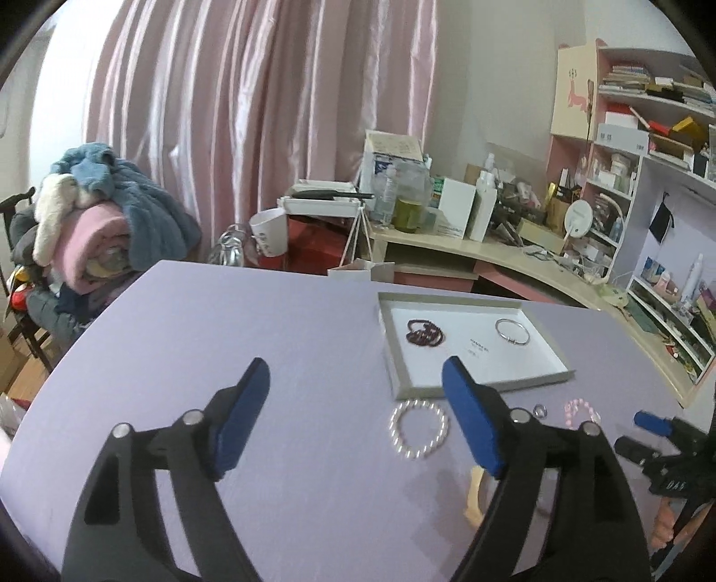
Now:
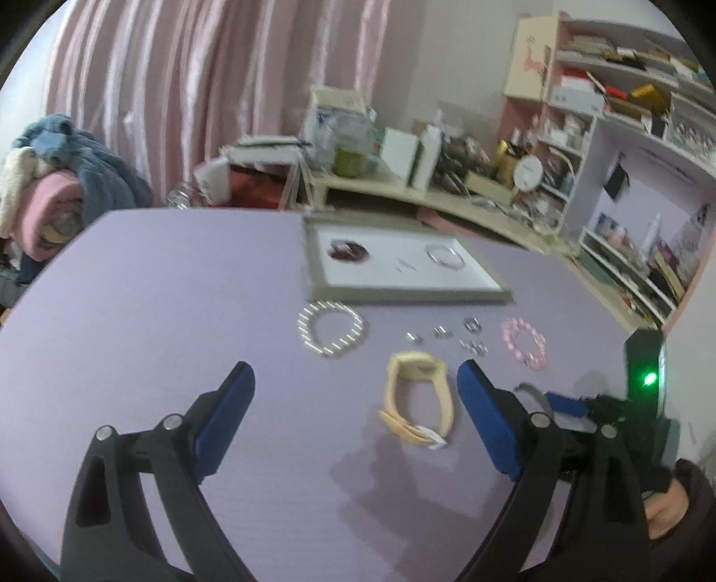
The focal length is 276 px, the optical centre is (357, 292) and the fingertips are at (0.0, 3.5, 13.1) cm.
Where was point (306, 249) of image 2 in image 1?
[385, 335]
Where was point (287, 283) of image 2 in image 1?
[368, 374]
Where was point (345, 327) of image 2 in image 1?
[429, 425]
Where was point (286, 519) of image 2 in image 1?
out of view
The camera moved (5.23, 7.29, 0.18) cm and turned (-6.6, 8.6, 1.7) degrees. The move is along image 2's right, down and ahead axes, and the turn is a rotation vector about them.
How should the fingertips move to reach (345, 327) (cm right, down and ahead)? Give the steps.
Match in image 1: (429, 425)
Lens distortion: too large to triangulate
Estimated depth ≈ 28.4 cm
Right of the camera = (x − centre x) × depth ÷ focal length = (345 − 357) × 28.4 ÷ 276 = -1.2 cm
Down from the camera = (y − centre y) × depth ÷ focal length = (327 − 292) × 28.4 ÷ 276 = 3.6 cm
From the fingertips = (right, down, depth) − fingertips = (-1.2, 3.6, 28.4) − (0.0, 3.5, 13.1) = (-1.2, 0.1, 15.3) cm
Between the fingers? no
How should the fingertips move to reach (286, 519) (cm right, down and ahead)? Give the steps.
Match in image 1: out of view, so can't triangulate
Estimated depth ≈ 12.8 cm
Right of the camera ≈ -4.6 cm
Down from the camera ≈ 14.7 cm
From the fingertips = (right, down, depth) − fingertips = (-4.6, 14.7, 12.8) − (0.0, 3.5, 13.1) = (-4.6, 11.2, -0.3) cm
Between the fingers? no
